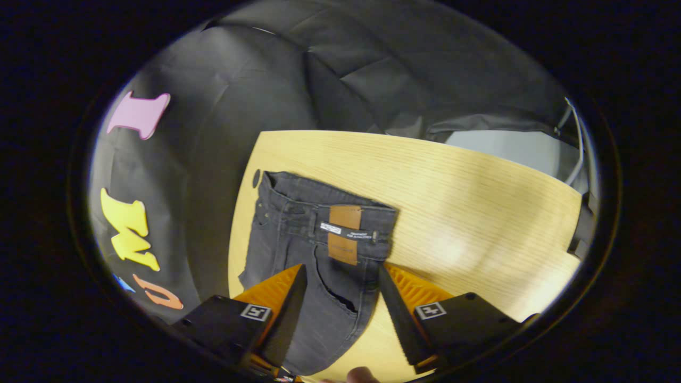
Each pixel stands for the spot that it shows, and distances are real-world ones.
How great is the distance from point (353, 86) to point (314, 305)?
0.872m

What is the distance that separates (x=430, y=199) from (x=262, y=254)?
0.308m

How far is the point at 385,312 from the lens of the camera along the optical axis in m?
0.141

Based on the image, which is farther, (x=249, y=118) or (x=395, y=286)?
(x=249, y=118)

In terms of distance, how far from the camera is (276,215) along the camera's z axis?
0.864 ft

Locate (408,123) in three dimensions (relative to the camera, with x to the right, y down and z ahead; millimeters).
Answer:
(362, -444, 792)

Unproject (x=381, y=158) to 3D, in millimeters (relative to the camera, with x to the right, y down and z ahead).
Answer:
(46, -48, 186)

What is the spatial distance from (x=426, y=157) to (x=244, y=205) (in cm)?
49.6

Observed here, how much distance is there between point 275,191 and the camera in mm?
268

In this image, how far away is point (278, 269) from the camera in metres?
0.250

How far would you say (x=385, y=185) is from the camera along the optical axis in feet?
0.582

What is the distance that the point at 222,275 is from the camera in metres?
0.551

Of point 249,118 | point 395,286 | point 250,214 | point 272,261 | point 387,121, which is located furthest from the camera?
point 387,121

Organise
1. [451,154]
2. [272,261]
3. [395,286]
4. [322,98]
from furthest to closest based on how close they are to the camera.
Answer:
[322,98] → [272,261] → [451,154] → [395,286]

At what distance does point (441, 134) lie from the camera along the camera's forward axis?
2.462 feet

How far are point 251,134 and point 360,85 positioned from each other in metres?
0.530

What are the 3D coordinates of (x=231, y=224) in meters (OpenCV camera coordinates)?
(-0.422, 0.121, 0.551)

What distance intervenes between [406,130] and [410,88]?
29.3 centimetres

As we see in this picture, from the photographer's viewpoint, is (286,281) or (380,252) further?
(380,252)

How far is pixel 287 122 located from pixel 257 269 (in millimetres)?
551

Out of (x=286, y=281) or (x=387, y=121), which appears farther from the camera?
(x=387, y=121)

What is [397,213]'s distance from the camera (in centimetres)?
16.3

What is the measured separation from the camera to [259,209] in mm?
322
